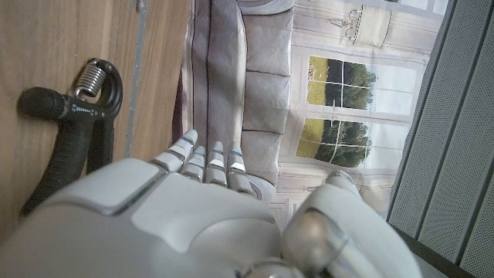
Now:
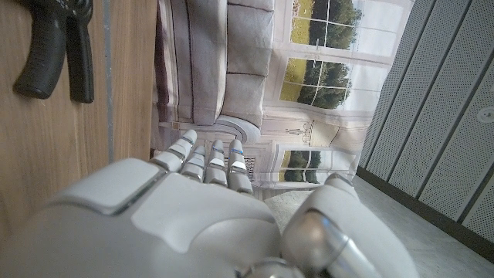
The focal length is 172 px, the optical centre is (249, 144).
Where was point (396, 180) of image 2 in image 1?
[427, 239]
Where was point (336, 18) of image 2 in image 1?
[351, 81]
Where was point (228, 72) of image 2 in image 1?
[244, 130]
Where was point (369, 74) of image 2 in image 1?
[389, 132]
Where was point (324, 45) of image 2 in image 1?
[341, 105]
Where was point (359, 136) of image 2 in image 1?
[384, 195]
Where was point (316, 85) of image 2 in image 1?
[335, 143]
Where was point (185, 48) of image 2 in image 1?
[203, 108]
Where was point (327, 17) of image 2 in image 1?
[342, 80]
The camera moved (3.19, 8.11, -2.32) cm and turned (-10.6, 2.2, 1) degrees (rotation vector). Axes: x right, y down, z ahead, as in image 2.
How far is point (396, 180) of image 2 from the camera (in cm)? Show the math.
Match in image 1: (427, 239)
Lens distortion: small, but non-square pixels can throw off triangulation
Estimated depth ≈ 126.7 cm
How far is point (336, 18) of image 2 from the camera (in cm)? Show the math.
Match in image 1: (351, 81)
Lens distortion: small, but non-square pixels can throw off triangulation
Estimated depth ≈ 59.0 cm
